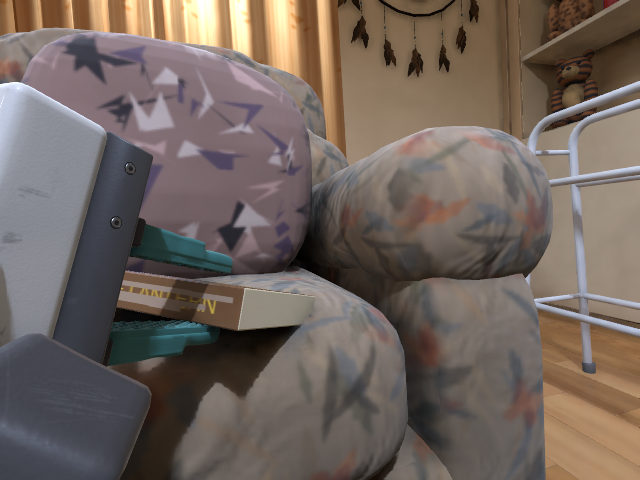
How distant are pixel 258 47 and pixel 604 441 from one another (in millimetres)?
1639

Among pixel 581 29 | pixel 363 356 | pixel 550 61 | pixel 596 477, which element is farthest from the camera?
pixel 550 61

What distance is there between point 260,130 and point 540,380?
42.4 cm

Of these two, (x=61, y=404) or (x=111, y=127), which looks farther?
(x=111, y=127)

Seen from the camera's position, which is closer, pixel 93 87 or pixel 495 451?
pixel 495 451

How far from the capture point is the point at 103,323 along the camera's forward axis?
0.117m

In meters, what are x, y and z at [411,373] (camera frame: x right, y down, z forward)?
(0.093, 0.136, 0.336)

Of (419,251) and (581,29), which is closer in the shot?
(419,251)

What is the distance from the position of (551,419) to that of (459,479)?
726 mm

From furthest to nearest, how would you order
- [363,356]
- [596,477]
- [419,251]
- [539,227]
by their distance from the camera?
[596,477] → [539,227] → [419,251] → [363,356]

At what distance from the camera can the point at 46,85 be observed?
1.157 ft

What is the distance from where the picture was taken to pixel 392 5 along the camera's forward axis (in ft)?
5.295

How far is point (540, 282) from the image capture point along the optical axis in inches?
65.63

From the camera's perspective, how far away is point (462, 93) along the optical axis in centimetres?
173.6

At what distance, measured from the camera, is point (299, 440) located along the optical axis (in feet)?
0.763

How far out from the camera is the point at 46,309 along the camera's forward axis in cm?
9.9

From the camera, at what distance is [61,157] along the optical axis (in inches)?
3.92

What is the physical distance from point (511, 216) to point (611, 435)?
31.89 inches

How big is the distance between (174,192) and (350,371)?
279 mm

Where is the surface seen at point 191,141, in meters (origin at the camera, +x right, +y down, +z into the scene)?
(-0.152, -0.117, 0.391)

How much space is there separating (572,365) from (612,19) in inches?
55.44

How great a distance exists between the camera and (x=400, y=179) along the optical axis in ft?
1.053

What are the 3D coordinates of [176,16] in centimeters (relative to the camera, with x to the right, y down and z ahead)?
(-54.8, -85.4, 126.2)
